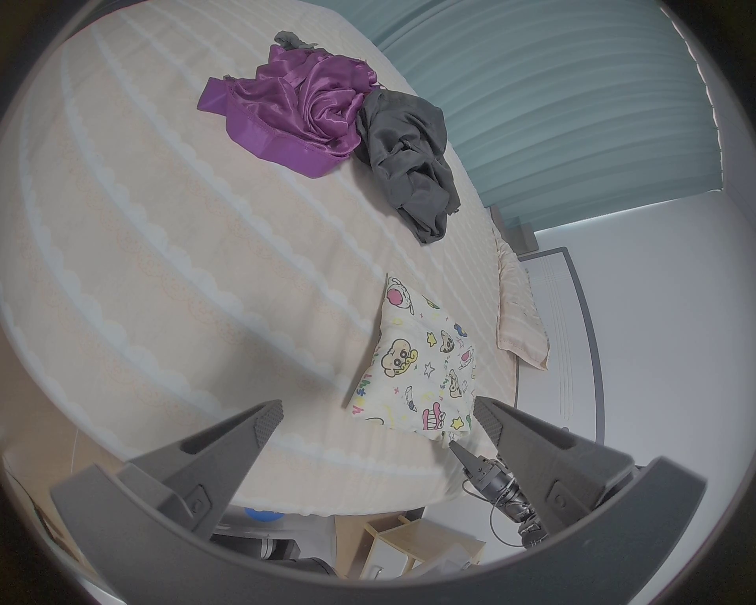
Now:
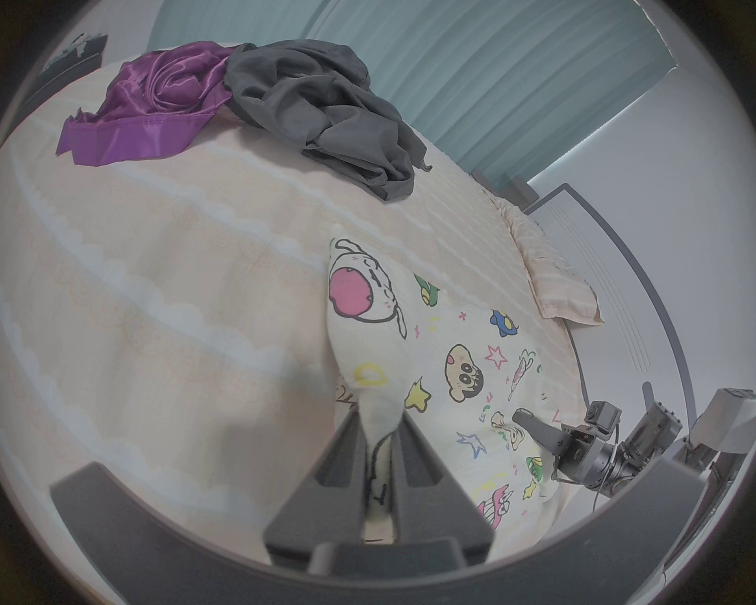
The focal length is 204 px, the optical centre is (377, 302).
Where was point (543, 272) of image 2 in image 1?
[511, 314]
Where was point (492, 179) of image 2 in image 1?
[505, 218]
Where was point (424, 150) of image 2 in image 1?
[458, 205]
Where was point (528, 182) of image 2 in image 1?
[535, 232]
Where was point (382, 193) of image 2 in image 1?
[423, 240]
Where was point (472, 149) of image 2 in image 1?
[500, 187]
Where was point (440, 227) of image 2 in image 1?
[448, 266]
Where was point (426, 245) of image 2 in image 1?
[435, 280]
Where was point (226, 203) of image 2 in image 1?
[353, 235]
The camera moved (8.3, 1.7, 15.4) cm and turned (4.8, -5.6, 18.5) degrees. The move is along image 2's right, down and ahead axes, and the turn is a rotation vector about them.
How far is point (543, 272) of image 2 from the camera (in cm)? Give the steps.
In image 1: (511, 314)
Lens distortion: too large to triangulate
Depth ≈ 55.8 cm
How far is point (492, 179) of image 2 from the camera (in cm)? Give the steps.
In image 1: (505, 218)
Lens distortion: too large to triangulate
Depth ≈ 130.9 cm
